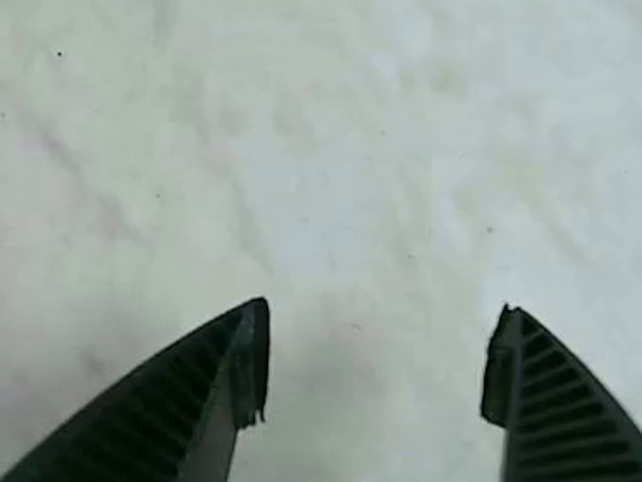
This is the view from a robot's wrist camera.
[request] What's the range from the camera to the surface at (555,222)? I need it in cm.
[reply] 21.4
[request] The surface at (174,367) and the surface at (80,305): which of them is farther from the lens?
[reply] surface at (80,305)
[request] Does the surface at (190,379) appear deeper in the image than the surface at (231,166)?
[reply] no
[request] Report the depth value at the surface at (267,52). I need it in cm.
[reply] 22.9
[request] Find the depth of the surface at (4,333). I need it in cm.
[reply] 19.8
